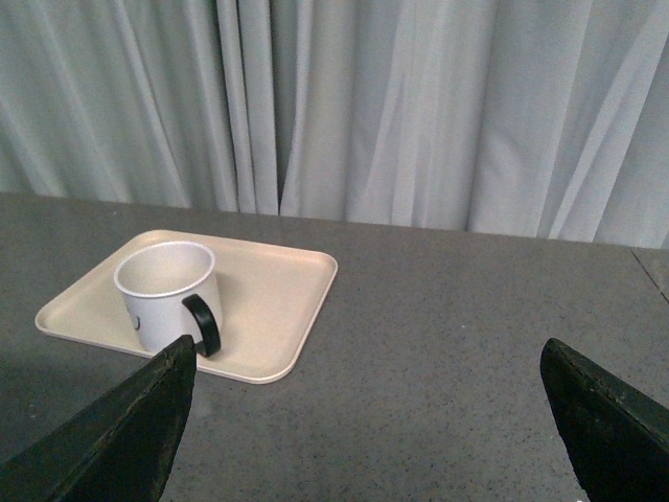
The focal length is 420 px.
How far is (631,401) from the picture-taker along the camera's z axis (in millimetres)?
76

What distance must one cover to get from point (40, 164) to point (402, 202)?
66.4 centimetres

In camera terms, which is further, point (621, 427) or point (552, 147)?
point (552, 147)

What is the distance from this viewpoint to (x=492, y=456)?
0.329 metres

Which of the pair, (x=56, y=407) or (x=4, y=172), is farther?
(x=4, y=172)

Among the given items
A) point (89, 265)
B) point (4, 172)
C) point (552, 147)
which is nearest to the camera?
point (552, 147)

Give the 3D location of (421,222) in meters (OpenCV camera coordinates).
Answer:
(0.136, -0.053, 0.654)

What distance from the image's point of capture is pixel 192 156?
2.284 ft

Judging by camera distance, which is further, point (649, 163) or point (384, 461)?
point (649, 163)

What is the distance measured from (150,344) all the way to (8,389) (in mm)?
133

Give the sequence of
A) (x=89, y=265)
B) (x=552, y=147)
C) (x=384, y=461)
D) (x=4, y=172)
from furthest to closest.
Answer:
(x=4, y=172)
(x=89, y=265)
(x=552, y=147)
(x=384, y=461)

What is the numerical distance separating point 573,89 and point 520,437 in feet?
1.299

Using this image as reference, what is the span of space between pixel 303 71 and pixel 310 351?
352 millimetres

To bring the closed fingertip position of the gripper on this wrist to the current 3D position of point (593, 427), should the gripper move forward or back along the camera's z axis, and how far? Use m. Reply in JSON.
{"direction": "back", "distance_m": 0.019}

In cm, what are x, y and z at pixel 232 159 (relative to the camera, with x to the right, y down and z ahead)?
(-16.5, -15.6, 67.0)

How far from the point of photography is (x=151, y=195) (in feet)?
2.476

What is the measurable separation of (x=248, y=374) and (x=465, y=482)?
21.2cm

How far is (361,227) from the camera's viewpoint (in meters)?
0.672

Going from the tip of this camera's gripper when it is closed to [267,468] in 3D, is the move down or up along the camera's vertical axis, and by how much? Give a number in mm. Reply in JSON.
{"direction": "down", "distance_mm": 143}

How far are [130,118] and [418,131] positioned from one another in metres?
0.465

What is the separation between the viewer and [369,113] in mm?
551

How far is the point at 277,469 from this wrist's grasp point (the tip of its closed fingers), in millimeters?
270

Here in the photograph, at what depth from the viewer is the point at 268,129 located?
618mm

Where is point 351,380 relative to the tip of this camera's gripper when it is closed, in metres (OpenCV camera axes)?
(0.008, 0.096, 0.298)

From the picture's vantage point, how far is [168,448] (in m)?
0.086

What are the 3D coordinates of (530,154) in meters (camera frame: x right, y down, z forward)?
(0.253, -0.132, 0.535)

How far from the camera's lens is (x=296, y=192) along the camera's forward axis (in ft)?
2.202
